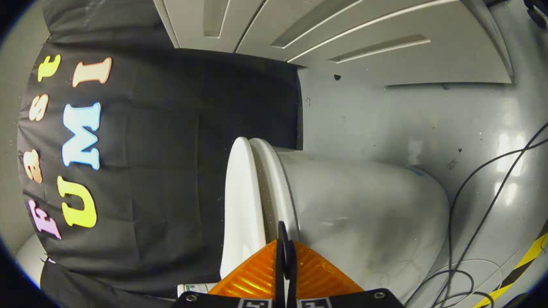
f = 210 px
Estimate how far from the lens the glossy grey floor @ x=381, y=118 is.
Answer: 23.5 inches
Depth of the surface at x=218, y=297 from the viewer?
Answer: 2.7 inches
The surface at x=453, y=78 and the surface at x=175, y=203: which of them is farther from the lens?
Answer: the surface at x=175, y=203
